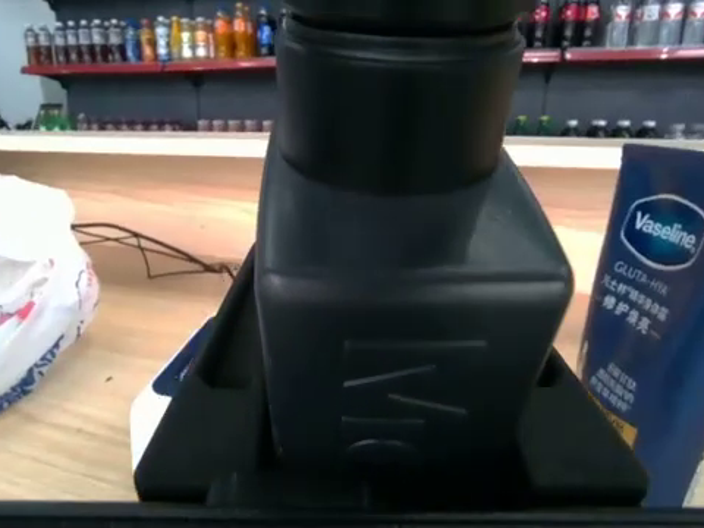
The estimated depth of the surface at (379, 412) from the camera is 6.8 centimeters.
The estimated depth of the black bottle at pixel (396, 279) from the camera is 5.7 centimeters.
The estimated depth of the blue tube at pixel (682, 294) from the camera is 20.6 centimeters.
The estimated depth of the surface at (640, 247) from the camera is 22.6 centimeters.
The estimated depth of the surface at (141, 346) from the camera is 43.7 centimeters.
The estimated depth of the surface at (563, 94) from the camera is 183.3 centimeters.
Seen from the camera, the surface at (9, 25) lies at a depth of 242.3 centimeters.
